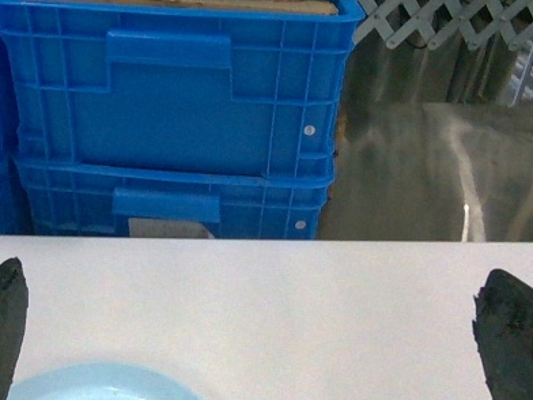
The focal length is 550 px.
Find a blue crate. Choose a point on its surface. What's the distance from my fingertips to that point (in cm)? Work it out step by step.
Where the fingertips would meet: at (250, 279), depth: about 10.1 cm
Blue crate: at (133, 87), depth: about 48.2 cm
Ahead = object depth - fingertip depth = 48.2 - 10.1 = 38.1 cm
Right of the fingertips: about -6.9 cm
Down from the fingertips: about -8.3 cm
Distance = sqrt(ahead^2 + right^2 + down^2) = sqrt(38.1^2 + (-6.9)^2 + (-8.3)^2) = 39.6 cm
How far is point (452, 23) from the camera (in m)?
1.227
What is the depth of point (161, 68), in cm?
47.2
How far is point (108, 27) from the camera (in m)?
0.457
